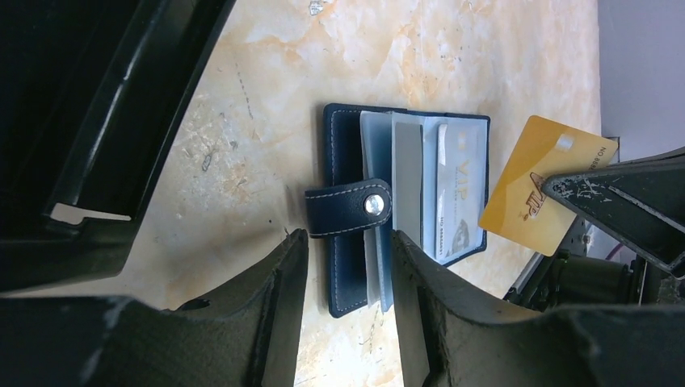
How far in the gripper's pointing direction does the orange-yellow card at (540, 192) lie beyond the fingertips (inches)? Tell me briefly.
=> Roughly 2.8 in.
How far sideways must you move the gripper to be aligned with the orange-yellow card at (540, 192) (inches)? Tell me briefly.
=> Something like 5.1 in to the right.
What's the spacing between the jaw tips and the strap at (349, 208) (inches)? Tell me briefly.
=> About 0.5 in straight-line.
